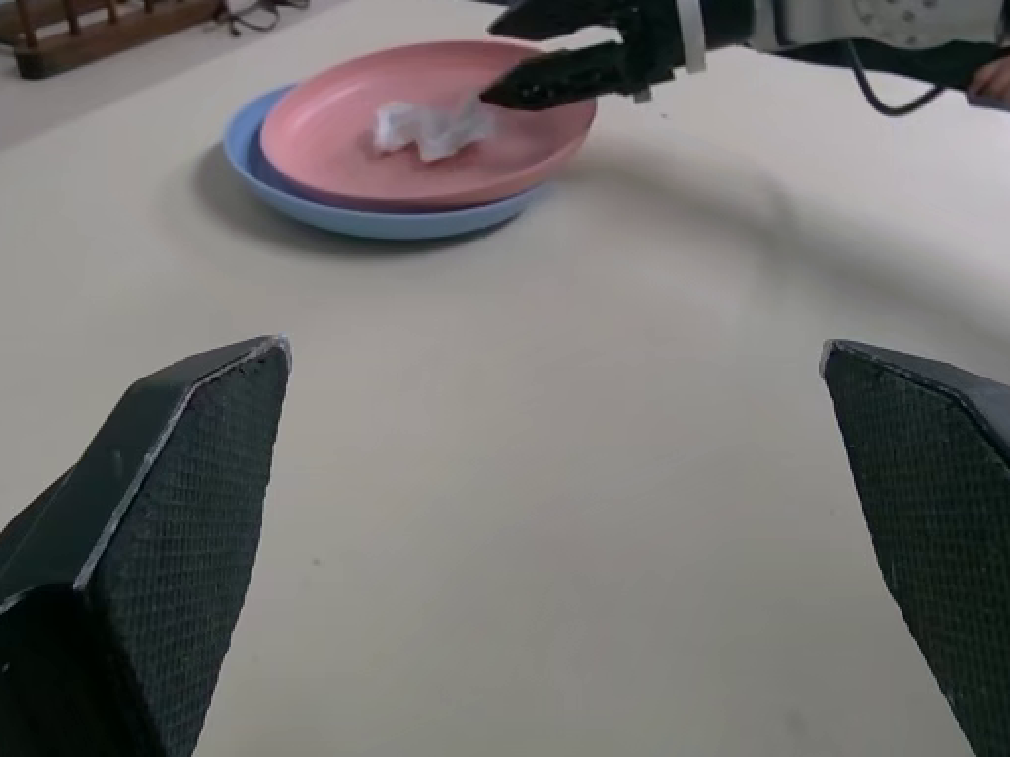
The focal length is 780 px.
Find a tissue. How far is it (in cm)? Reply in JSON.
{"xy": [425, 127], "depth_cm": 46.5}
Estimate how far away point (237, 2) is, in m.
0.725
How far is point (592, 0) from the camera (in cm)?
40.4
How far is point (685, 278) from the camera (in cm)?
37.8
